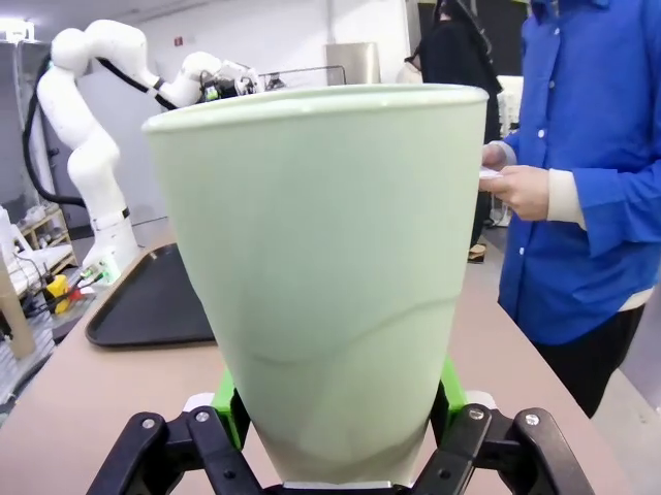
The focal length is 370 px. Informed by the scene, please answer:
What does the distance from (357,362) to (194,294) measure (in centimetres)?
48.3

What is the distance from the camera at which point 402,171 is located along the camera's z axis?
0.198 ft

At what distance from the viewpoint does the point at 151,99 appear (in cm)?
365.6

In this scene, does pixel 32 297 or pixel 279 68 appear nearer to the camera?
pixel 32 297

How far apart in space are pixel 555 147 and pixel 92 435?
2.211 ft

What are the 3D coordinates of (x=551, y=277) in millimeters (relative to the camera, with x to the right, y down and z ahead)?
(329, 31, 507)

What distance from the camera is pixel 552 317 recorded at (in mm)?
526

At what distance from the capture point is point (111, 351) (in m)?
0.407

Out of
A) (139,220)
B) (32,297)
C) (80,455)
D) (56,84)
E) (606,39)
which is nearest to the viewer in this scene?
(80,455)

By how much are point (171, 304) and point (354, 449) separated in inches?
18.09

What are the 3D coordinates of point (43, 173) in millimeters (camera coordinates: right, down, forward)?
(-3806, -1097, 3759)

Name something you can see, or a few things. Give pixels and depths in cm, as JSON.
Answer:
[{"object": "tall mint-green cup", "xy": [321, 279], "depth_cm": 6.8}]

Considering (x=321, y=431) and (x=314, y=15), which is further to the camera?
(x=314, y=15)

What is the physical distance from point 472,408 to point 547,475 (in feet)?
0.107

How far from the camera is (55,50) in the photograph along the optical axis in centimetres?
64.3

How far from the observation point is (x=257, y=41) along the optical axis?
364.4 cm

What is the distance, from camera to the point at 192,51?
3.589 m

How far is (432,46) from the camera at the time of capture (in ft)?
6.711
